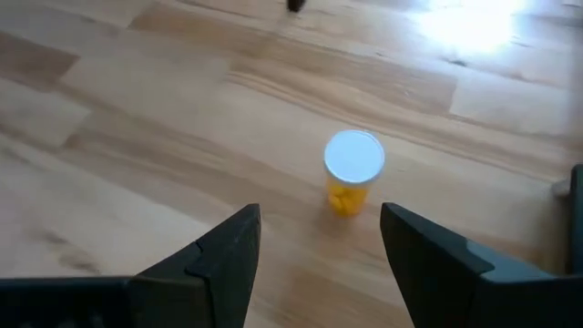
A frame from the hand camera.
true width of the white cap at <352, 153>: 26 millimetres.
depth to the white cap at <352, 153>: 131 millimetres.
